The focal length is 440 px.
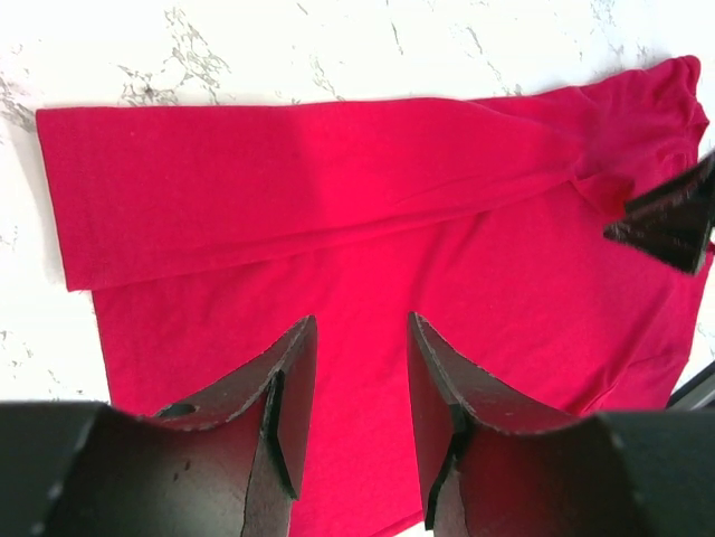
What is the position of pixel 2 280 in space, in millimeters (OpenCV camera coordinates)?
(-196, 6, 235)

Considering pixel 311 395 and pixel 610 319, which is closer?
pixel 311 395

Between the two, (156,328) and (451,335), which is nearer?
(156,328)

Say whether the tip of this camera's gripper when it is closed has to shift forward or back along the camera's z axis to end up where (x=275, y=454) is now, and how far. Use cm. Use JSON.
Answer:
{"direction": "back", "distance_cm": 6.7}

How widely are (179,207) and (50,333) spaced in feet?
0.332

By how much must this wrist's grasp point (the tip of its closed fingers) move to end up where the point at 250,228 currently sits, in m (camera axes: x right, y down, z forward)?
(-0.073, -0.046, 0.139)

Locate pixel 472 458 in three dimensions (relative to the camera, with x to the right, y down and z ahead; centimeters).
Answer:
(1.5, 2.6, 6.1)

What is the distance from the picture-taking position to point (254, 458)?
0.067 m

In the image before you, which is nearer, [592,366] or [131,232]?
[131,232]

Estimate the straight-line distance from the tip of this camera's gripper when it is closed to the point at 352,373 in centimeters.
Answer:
19.1

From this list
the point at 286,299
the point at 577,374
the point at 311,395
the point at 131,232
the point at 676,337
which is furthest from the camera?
the point at 676,337

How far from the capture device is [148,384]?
268 millimetres

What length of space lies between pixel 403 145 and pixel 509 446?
310mm

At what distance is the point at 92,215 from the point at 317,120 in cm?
15.4

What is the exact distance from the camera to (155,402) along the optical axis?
0.270m

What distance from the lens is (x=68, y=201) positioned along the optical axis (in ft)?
0.784

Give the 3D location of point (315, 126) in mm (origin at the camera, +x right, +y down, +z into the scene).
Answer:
(-33, -99, 304)

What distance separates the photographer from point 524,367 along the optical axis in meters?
0.408

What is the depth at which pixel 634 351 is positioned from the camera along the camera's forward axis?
1.552 feet

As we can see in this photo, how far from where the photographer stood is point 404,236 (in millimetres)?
343

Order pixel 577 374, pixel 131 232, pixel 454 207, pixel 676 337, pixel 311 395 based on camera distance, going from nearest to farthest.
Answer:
1. pixel 311 395
2. pixel 131 232
3. pixel 454 207
4. pixel 577 374
5. pixel 676 337

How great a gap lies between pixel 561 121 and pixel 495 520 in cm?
41.7

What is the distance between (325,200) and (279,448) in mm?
241

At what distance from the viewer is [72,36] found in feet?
0.795

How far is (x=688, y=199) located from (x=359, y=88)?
0.257 m

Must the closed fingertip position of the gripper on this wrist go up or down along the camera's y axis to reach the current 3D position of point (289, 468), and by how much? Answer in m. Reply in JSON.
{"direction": "down", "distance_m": 0.026}

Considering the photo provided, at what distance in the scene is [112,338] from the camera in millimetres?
258
